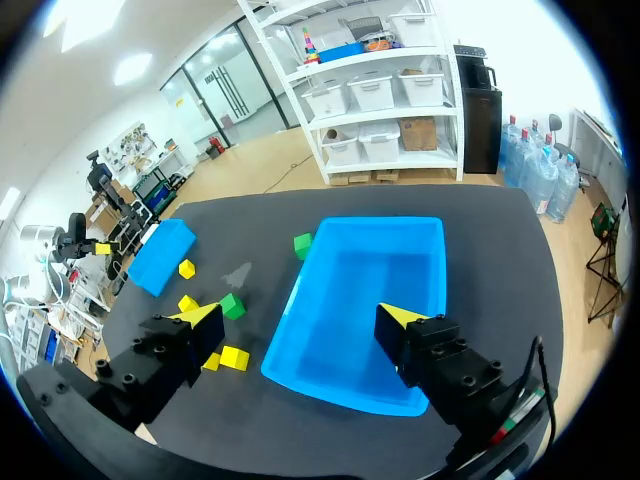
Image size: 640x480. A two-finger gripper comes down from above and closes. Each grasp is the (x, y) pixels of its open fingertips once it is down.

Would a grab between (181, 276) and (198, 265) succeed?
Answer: Yes

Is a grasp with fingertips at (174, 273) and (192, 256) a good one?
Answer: No

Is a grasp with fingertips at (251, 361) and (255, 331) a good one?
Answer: No

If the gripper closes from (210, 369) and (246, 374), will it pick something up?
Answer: No

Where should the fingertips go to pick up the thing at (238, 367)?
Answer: [[237, 375], [242, 345]]

